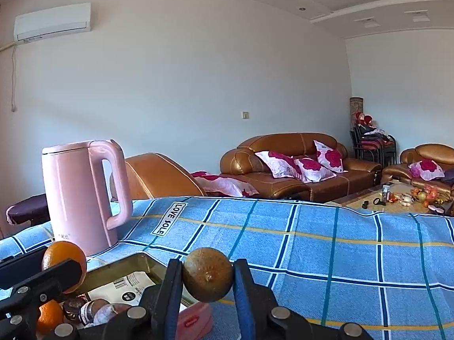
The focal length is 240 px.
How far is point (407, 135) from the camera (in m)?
2.77
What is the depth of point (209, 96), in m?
2.49
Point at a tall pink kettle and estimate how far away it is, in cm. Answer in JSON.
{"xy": [82, 218], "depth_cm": 41.1}
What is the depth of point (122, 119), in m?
2.16
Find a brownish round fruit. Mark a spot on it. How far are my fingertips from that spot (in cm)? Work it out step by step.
Where the fingertips would meet: pixel (207, 270), depth ~ 12.9 cm
Brownish round fruit: pixel (207, 270), depth ~ 11.0 cm
Ahead = object depth - fingertip depth = 11.0 - 12.9 = -1.9 cm
Right of the fingertips ~ 0.0 cm
Down from the fingertips ~ -0.5 cm
Straight-line distance = sqrt(ahead**2 + right**2 + down**2) = sqrt((-1.9)**2 + 0.0**2 + (-0.5)**2) = 2.0 cm
